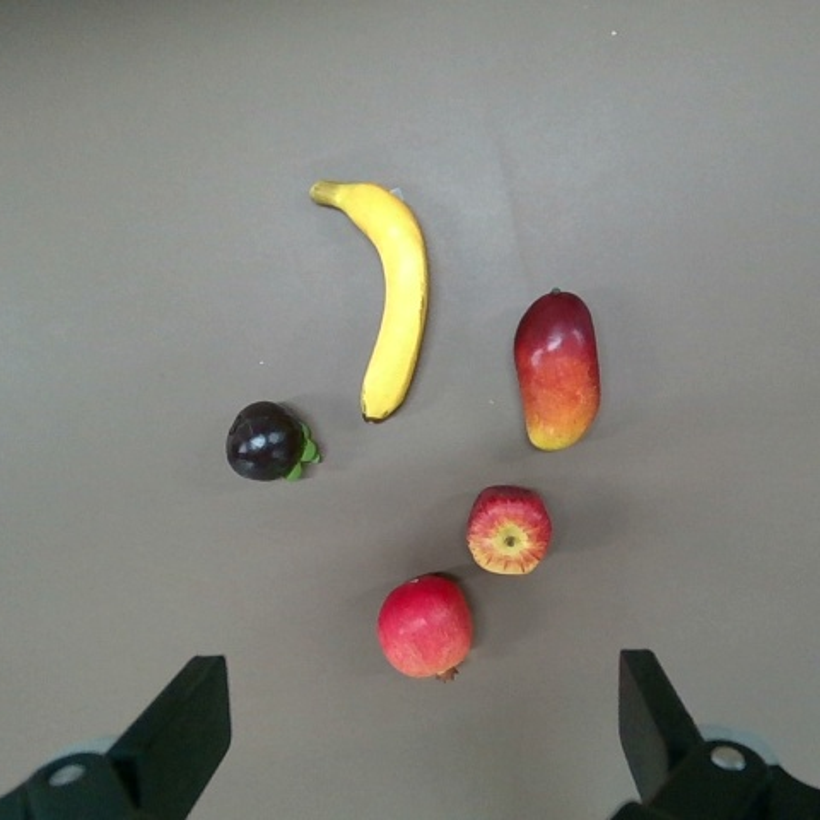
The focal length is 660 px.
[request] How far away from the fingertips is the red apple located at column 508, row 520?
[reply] roughly 0.336 m
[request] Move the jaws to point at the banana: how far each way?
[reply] left 0.055 m and up 0.182 m
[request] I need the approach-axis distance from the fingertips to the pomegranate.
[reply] roughly 0.341 m
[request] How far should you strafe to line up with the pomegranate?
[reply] left 0.026 m
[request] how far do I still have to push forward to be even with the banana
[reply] roughly 0.350 m
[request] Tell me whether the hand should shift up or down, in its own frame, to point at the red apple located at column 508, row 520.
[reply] down
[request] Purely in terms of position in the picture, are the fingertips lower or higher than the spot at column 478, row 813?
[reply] higher
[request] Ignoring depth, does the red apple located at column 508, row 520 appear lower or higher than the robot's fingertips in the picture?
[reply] higher
